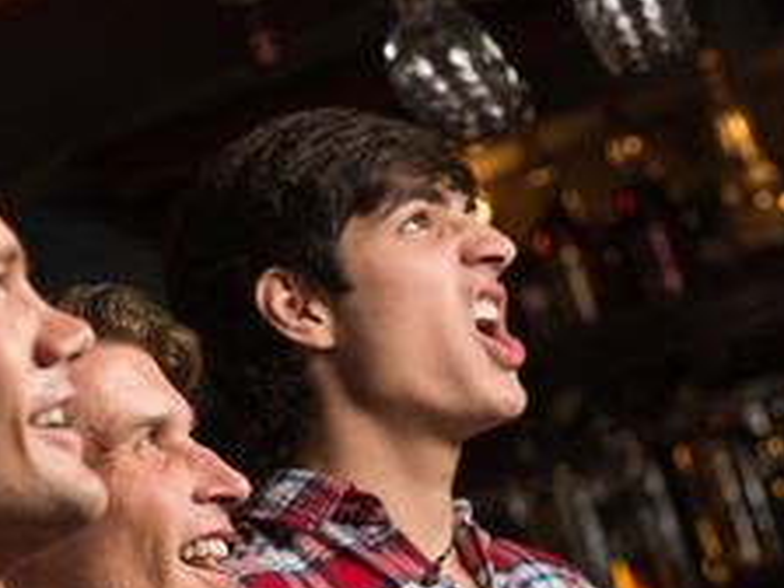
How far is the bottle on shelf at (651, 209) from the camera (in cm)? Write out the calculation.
Opposite edges: (618, 98), (652, 294)
True span: about 31.0 cm
Apparent span = sqrt((652 - 618)^2 + (294 - 98)^2) = 199 px
Focal length: about 2810 px
Distance from the camera = focal length * true span / apparent span = 2810 * 31.0 / 199 = 437.7 cm
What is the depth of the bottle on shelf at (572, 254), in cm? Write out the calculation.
Opposite edges: (556, 166), (556, 319)
True span: about 23.9 cm
Apparent span = 319 - 166 = 153 px
Distance from the camera = focal length * true span / apparent span = 2810 * 23.9 / 153 = 438.9 cm
